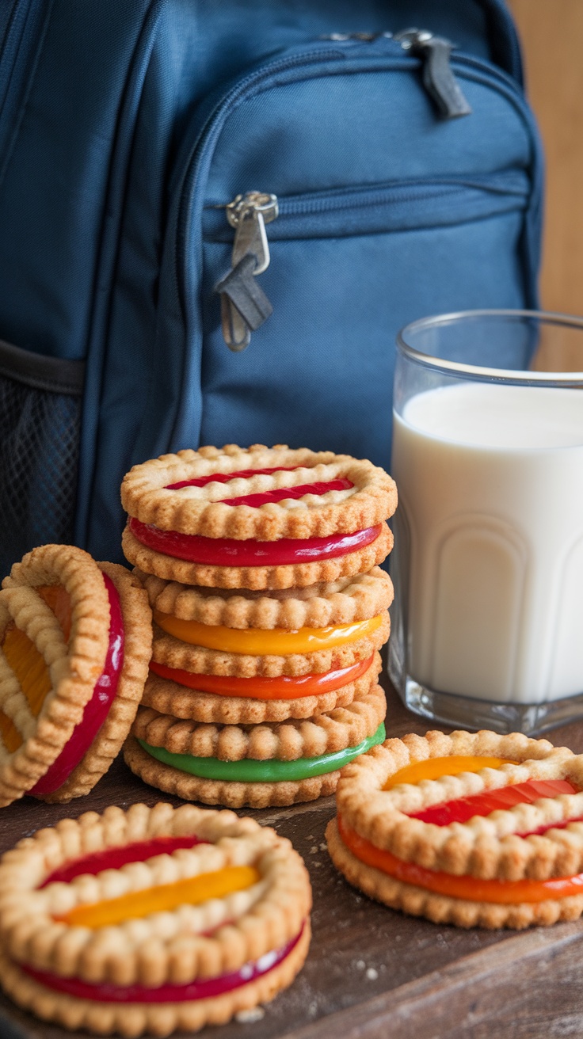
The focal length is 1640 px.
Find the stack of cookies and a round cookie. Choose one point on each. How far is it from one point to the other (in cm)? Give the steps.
Stack of cookies: at (259, 619), depth: about 43.7 cm
Round cookie: at (257, 515), depth: about 43.4 cm
Difference in the image plane: about 2.8 cm
Depth difference = 43.7 - 43.4 = 0.3 cm
Straight-line distance = sqrt(difference in the image plane^2 + depth difference^2) = sqrt(2.8^2 + 0.3^2) = 2.8 cm
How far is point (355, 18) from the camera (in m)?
0.58
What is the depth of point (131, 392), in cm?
53.6
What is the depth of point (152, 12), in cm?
49.6
